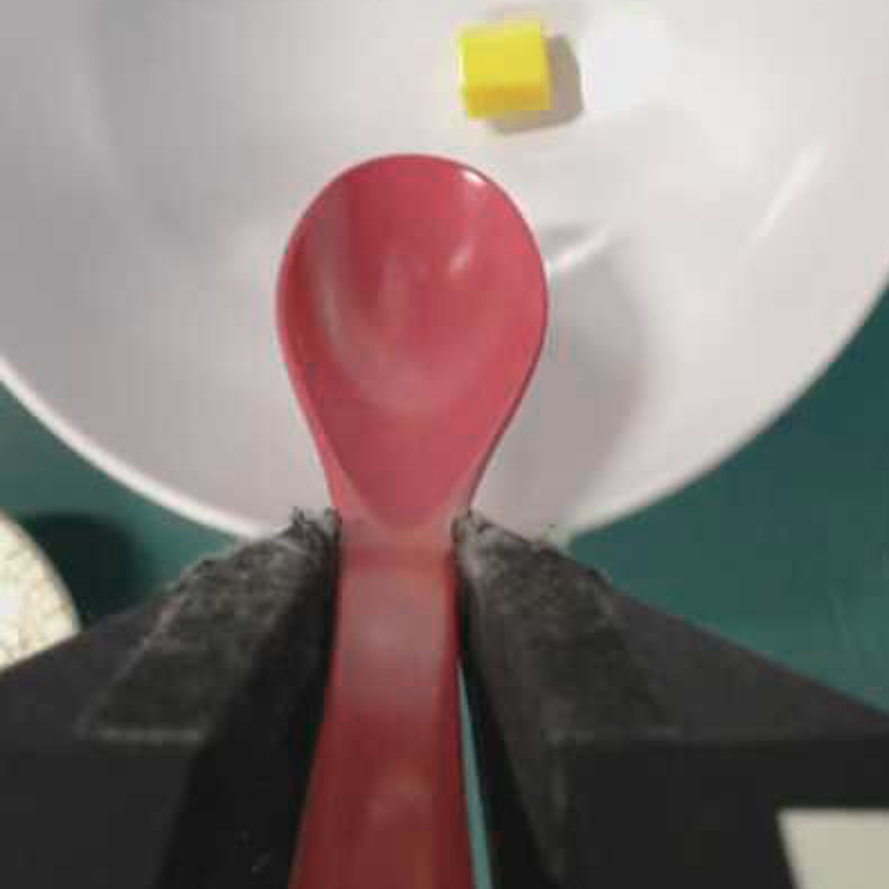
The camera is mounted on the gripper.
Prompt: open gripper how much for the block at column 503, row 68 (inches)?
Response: 0.6 in.

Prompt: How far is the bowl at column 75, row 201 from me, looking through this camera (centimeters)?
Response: 22.8 cm.

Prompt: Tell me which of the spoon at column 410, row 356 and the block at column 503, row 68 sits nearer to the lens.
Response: The spoon.

